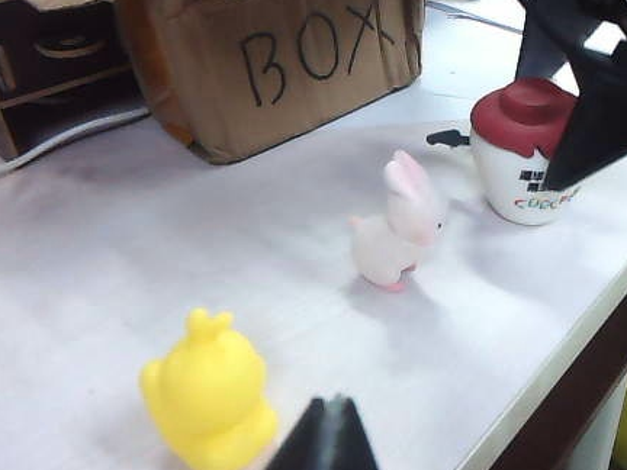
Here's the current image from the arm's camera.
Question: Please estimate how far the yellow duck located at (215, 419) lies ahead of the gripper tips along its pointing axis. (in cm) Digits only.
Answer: 9.1

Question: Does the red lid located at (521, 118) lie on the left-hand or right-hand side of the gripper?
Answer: right

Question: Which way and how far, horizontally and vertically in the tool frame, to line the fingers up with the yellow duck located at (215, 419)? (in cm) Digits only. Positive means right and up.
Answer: (-5.5, -11.2)

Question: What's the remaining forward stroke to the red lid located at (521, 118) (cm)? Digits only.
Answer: 22.9

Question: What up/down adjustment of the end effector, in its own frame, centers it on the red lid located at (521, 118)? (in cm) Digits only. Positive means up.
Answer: -6.1

